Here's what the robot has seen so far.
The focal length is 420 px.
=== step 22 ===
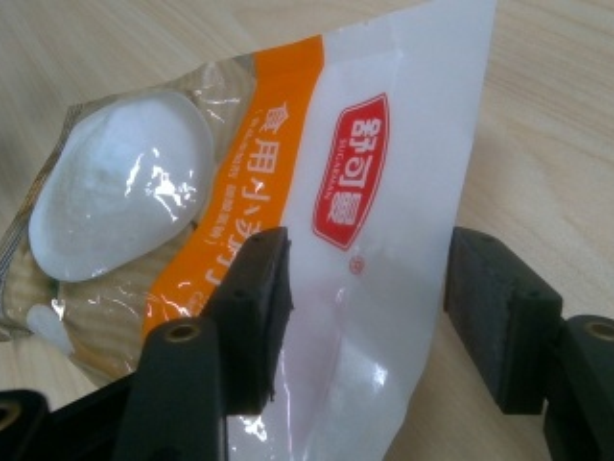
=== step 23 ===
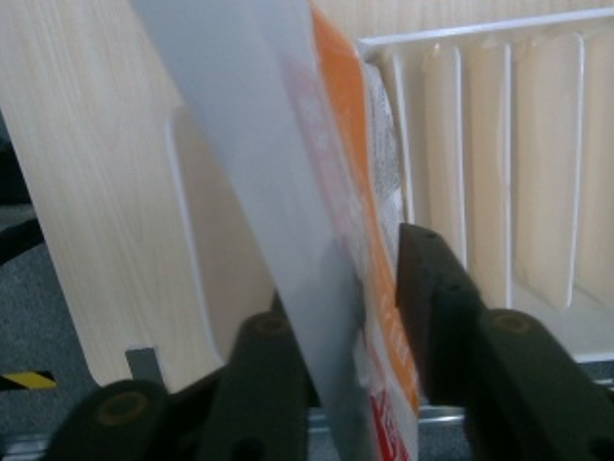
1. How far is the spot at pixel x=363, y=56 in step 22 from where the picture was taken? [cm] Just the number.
14.2
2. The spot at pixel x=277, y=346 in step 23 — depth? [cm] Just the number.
6.9
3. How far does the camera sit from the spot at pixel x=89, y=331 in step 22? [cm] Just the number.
15.6
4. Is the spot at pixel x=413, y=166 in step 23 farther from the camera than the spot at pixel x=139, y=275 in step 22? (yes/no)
yes
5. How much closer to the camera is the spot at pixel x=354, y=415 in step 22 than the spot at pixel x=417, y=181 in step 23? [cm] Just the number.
13.9
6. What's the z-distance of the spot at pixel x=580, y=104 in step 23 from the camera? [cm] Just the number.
18.3
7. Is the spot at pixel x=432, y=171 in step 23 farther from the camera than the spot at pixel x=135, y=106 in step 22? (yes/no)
yes
